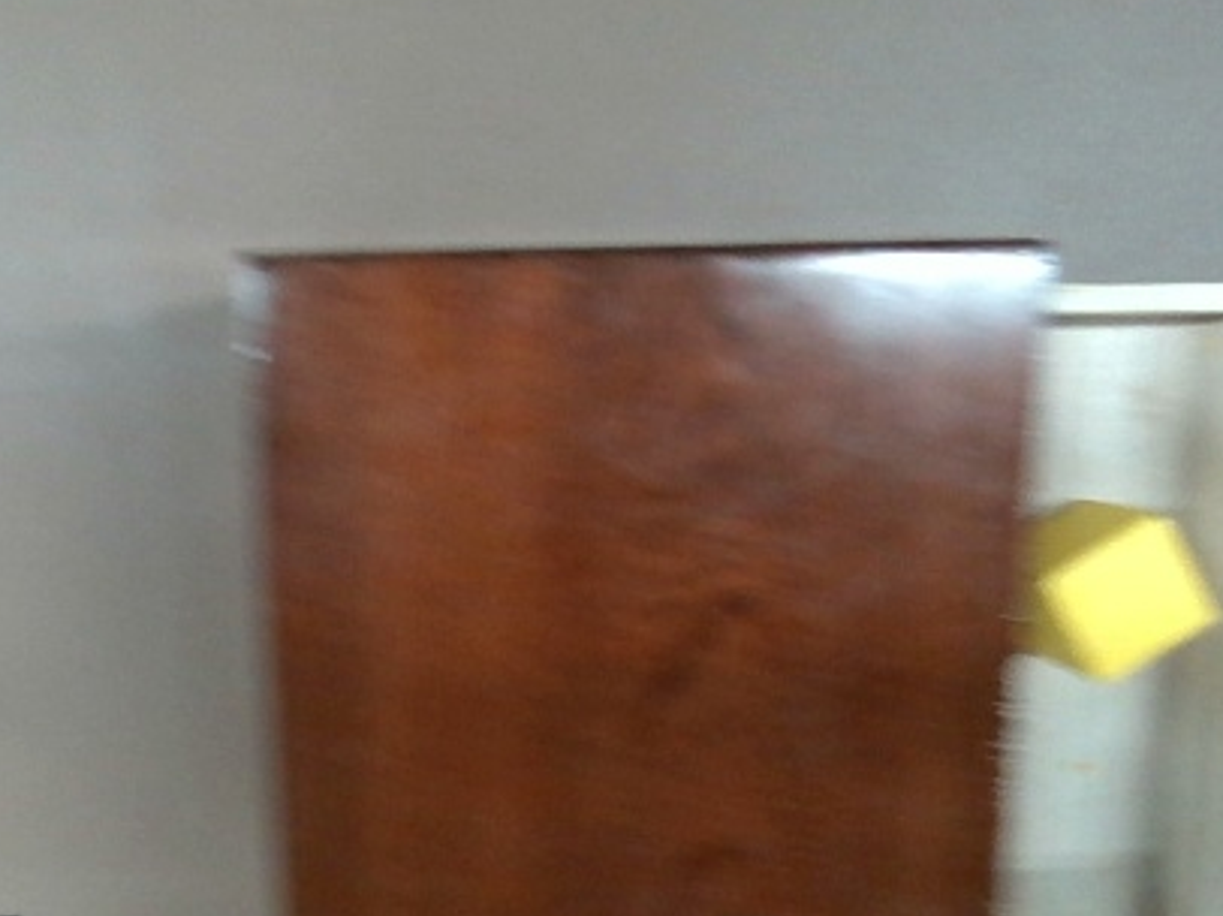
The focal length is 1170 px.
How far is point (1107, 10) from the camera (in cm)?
56.1
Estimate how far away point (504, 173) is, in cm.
56.7
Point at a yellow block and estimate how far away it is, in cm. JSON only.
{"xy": [1119, 598], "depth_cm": 43.2}
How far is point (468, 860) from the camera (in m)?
0.40
